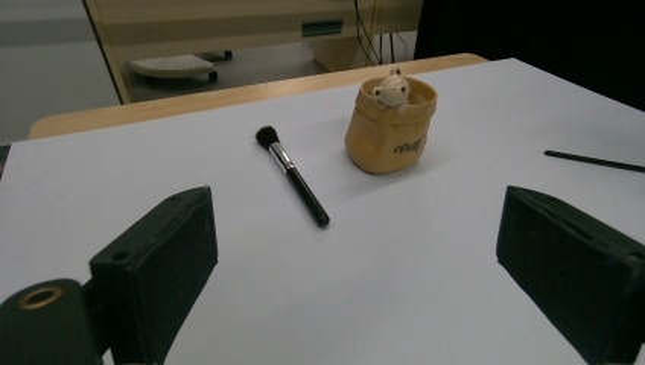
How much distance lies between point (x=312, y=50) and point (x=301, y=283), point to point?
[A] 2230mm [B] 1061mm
[A] 2230mm

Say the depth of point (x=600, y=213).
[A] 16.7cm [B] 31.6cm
[B] 31.6cm

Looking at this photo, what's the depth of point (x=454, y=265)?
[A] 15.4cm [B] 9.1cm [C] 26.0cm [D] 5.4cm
[C] 26.0cm

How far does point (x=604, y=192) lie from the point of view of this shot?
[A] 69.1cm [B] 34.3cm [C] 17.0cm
[B] 34.3cm

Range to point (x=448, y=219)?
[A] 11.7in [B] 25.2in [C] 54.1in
[A] 11.7in

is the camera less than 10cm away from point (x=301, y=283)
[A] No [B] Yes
[A] No

